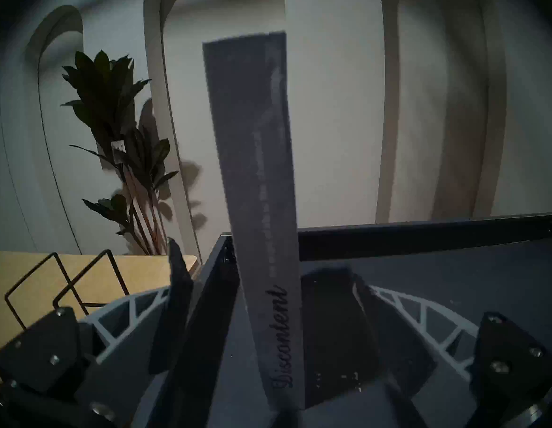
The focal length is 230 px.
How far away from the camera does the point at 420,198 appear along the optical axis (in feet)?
4.899

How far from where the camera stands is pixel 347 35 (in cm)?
104.6

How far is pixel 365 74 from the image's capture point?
3.628 ft

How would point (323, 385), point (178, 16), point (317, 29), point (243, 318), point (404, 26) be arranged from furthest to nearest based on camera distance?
point (178, 16)
point (404, 26)
point (317, 29)
point (243, 318)
point (323, 385)

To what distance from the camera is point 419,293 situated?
0.901 feet

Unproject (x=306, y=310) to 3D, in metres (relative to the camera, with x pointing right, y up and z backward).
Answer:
(0.036, -0.116, -0.267)

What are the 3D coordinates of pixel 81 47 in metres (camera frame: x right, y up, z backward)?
(-1.443, 1.247, -1.307)

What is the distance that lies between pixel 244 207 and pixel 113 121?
148.4 centimetres

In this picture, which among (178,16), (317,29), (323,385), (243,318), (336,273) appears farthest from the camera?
(178,16)

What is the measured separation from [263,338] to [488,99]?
1917mm

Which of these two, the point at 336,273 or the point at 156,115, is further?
the point at 156,115

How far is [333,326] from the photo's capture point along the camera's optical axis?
0.243 m

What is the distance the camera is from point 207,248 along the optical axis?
182.4cm

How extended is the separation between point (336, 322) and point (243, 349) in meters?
0.106

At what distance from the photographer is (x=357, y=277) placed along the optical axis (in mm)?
316

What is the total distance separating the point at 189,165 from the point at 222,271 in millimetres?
1437

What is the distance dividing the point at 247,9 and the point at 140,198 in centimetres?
133.0

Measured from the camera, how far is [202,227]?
5.767 feet

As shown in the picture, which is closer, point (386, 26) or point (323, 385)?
point (323, 385)

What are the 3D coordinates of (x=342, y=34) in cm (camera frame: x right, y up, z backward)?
(33.4, 90.7, -105.0)

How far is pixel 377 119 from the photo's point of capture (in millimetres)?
1180

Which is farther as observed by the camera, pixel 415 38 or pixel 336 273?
pixel 415 38

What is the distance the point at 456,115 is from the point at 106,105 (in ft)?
6.693
